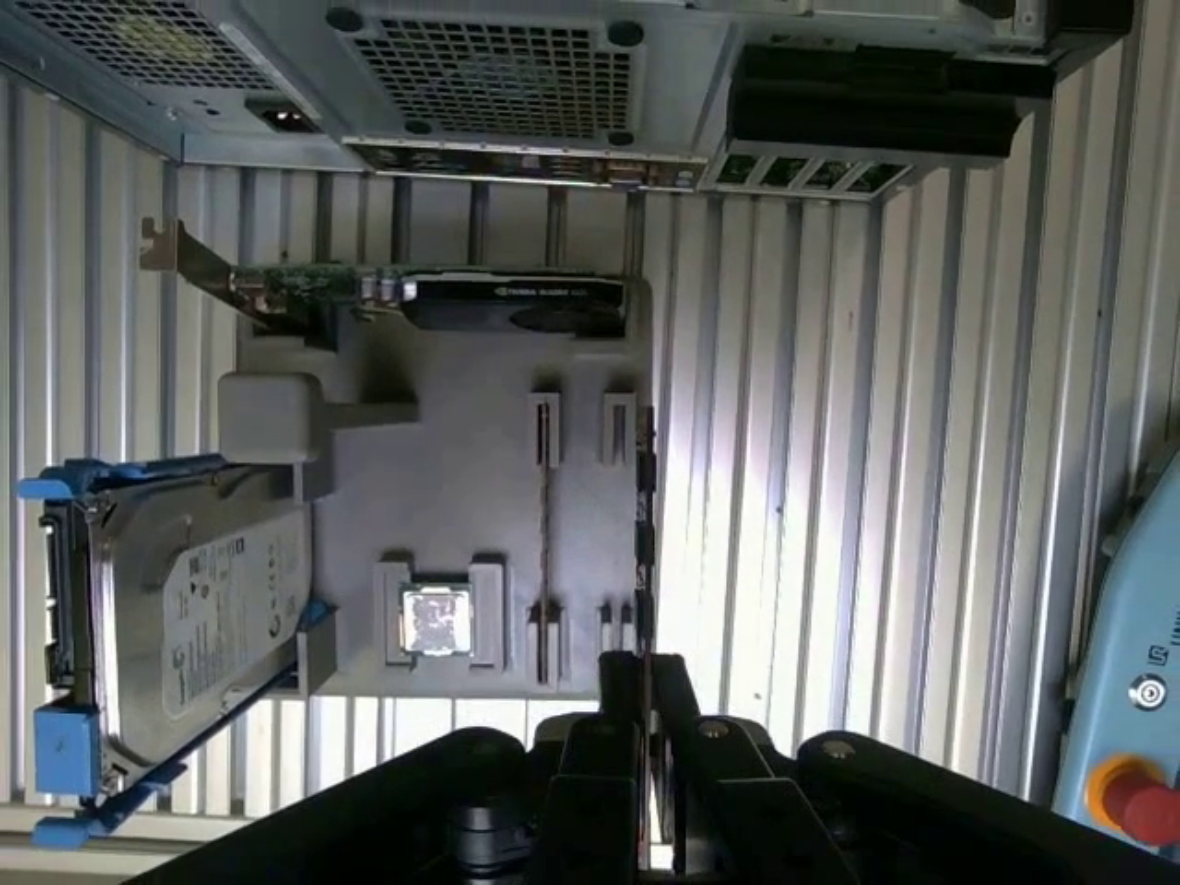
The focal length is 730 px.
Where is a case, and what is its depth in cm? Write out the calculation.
Position in the image: (498, 83)
Edge pixels: (70, 100), (1020, 100)
Size in the image = 1020 − 70 = 950 px
True size ≈ 34.1 cm
Depth = focal length × true size / size in the image = 730 × 34.1 / 950 = 26.2 cm
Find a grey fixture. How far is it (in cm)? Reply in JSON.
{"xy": [461, 480], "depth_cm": 36.7}
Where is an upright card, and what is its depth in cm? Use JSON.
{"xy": [498, 297], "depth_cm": 28.8}
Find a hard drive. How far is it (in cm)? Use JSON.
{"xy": [196, 618], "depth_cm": 27.0}
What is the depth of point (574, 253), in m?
0.36
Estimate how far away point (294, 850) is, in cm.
8.3
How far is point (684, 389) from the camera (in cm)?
36.6
